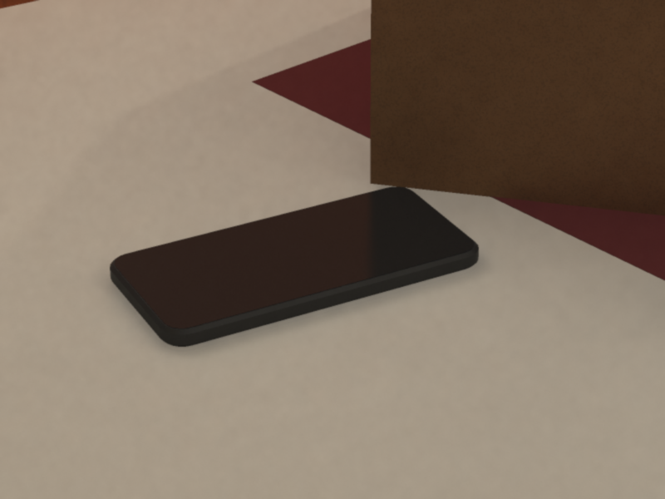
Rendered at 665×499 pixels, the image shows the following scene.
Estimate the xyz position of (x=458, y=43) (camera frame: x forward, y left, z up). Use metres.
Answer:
(0.810, -0.055, 0.089)

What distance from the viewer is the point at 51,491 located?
652mm

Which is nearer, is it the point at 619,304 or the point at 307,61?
the point at 619,304

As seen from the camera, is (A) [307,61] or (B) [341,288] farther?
(A) [307,61]

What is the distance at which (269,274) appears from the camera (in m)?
0.77

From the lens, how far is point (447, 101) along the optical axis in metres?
0.82

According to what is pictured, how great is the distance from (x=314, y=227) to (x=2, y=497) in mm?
209

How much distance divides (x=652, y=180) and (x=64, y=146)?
0.28 meters

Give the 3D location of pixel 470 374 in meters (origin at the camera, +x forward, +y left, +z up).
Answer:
(0.715, -0.053, -0.048)

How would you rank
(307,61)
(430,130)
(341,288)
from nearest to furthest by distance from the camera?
(341,288) → (430,130) → (307,61)

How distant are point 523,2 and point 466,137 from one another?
0.07 meters

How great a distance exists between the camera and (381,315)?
2.471 ft

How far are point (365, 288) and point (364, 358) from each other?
0.04 meters

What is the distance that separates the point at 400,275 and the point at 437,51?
109 millimetres

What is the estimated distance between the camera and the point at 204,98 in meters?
0.94

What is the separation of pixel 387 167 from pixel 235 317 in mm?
142

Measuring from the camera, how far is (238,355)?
2.388 ft

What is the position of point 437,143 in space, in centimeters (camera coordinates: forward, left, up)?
(83.6, -4.7, 4.8)

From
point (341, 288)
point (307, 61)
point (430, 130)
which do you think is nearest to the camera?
point (341, 288)

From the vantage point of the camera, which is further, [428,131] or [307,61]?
[307,61]

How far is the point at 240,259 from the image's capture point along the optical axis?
777 millimetres

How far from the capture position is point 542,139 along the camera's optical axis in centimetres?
82.2

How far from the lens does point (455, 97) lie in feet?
2.70
